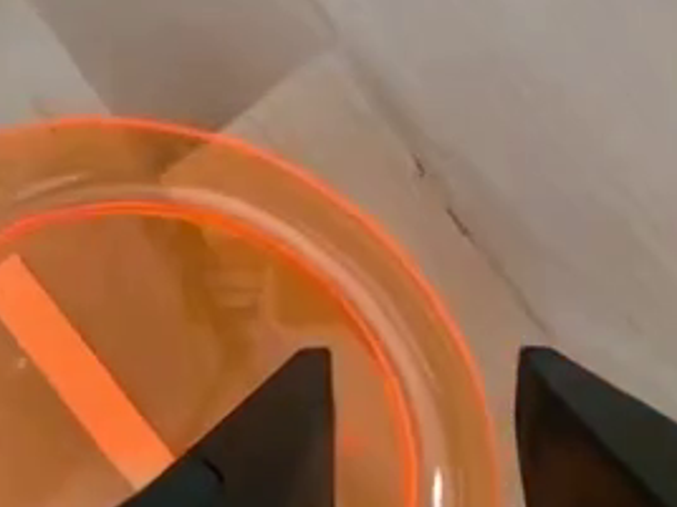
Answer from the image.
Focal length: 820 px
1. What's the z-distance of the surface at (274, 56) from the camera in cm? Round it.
17
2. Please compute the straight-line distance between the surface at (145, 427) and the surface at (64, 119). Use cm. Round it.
7
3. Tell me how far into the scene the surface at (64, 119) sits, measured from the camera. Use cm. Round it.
17
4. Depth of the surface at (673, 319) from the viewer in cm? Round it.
17
